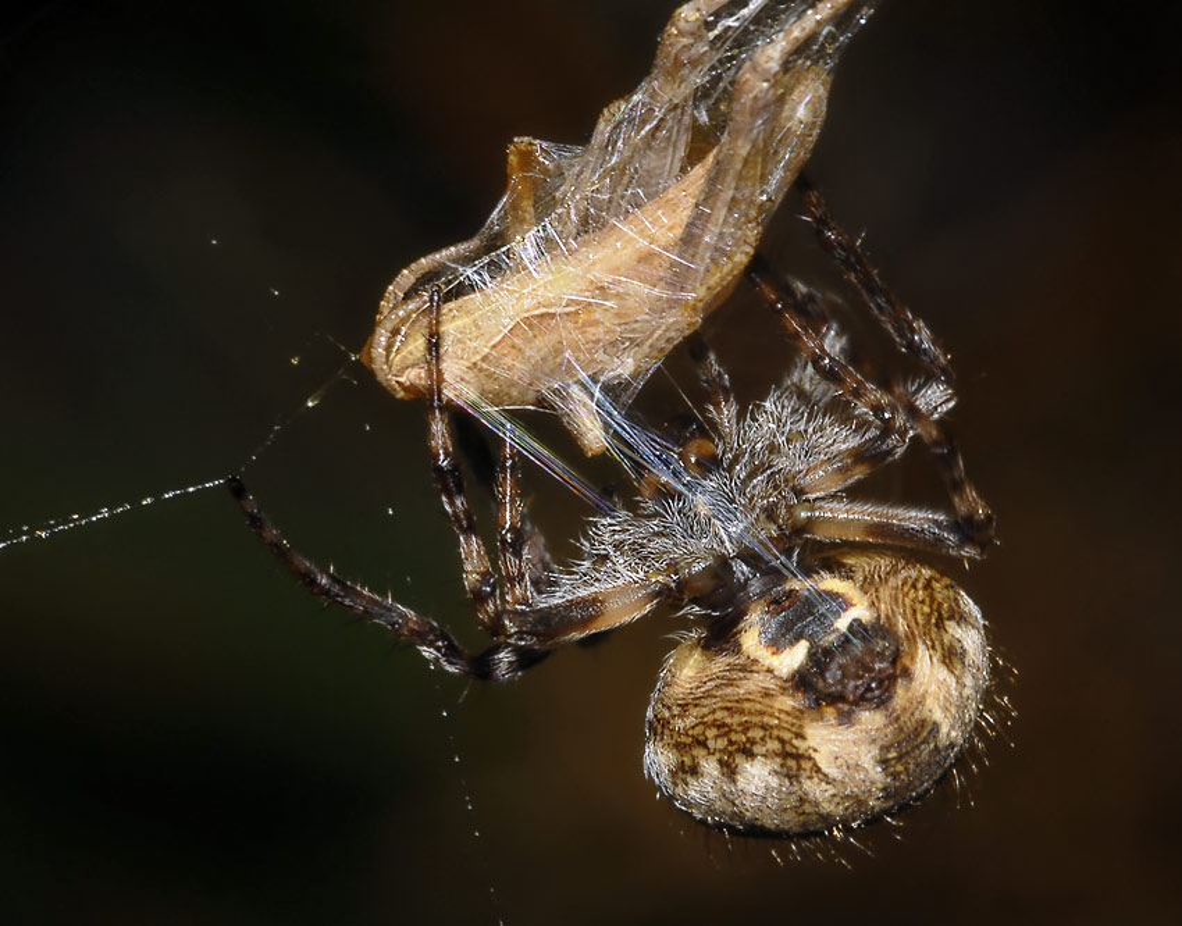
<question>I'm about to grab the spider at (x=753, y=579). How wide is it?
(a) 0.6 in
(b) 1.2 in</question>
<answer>a</answer>
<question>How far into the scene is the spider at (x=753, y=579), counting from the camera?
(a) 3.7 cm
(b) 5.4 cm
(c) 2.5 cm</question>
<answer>a</answer>
